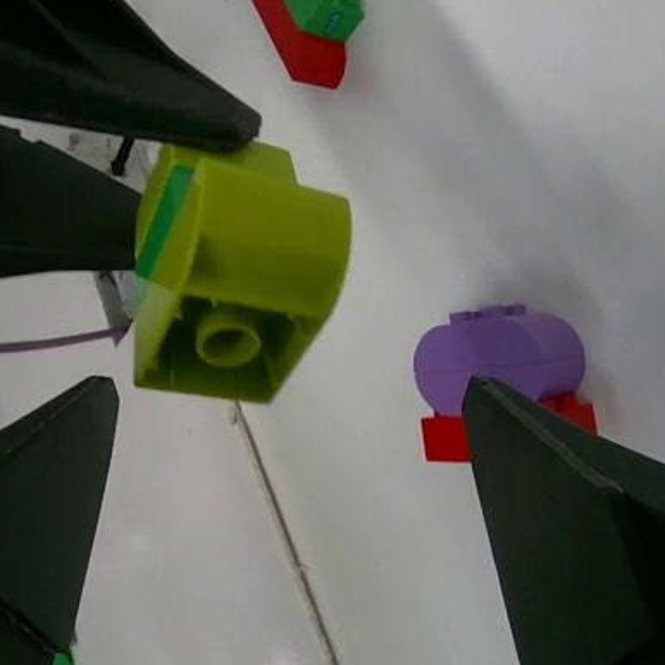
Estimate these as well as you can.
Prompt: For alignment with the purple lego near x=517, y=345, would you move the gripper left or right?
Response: Right.

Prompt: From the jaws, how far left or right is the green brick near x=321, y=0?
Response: 1.5 centimeters right.

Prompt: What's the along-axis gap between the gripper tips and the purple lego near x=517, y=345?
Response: 7.1 centimeters.

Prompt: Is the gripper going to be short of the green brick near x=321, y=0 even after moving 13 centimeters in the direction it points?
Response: Yes.

